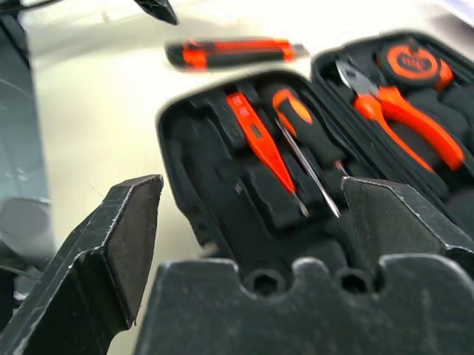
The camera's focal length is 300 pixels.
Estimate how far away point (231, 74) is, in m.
0.304
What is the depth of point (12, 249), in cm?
32.5
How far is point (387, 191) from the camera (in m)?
0.075
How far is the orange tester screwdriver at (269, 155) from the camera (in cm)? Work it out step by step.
Physical size ≈ 1.5 cm
Edges: (260, 160), (278, 151)
Size in pixels = √((278 - 260)² + (160 - 151)²) = 20 px
Distance from the camera = focal length · physical size / size in pixels = 300 · 1.5 / 20 = 22.5 cm
